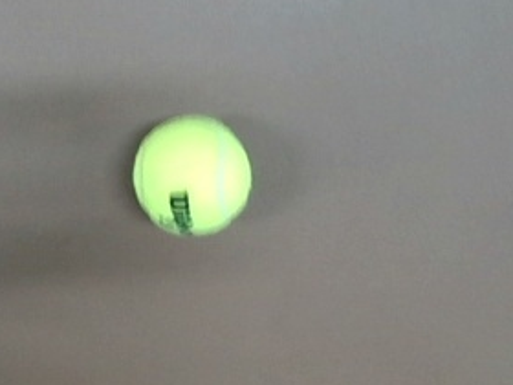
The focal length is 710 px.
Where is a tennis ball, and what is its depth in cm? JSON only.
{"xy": [191, 169], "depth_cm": 38.7}
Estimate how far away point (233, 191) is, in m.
0.395
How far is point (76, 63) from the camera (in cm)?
43.0
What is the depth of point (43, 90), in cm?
43.3
